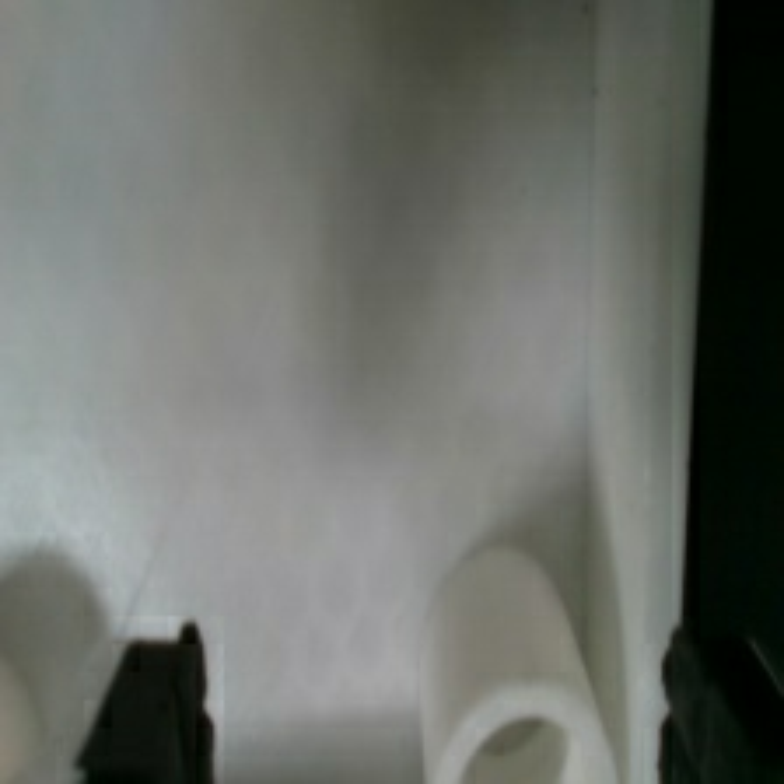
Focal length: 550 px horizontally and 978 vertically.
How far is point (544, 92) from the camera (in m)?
0.101
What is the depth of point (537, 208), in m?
0.104
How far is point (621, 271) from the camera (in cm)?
10.1
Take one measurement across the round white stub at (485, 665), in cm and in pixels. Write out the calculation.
Actual span: about 3.2 cm
Opposite edges: (421, 665), (582, 665)
Span in the image = 582 - 421 = 161 px
